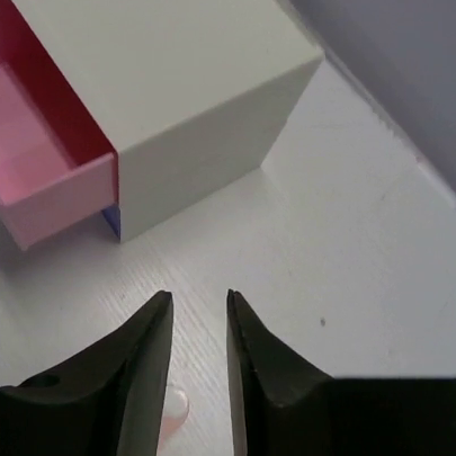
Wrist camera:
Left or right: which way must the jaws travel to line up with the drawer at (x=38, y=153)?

Left.

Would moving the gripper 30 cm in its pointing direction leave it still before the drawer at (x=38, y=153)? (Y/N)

N.

